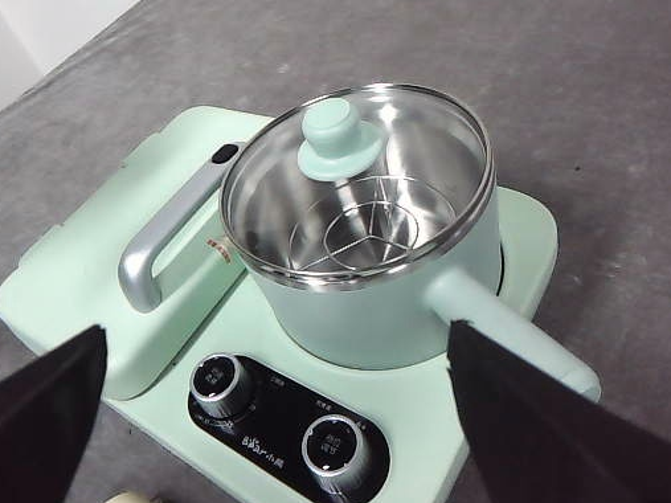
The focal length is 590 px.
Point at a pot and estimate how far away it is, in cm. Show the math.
Position in the image: (359, 207)
Edge pixels: (325, 359), (495, 184)
Apparent size = √((495 − 325)² + (359 − 184)²) = 244 px
Physical size ≈ 14.2 cm
Depth = focal length × physical size / apparent size = 590 × 14.2 / 244 = 34.3 cm
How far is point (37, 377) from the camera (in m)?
0.097
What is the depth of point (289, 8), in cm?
86.6
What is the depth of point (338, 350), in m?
0.344
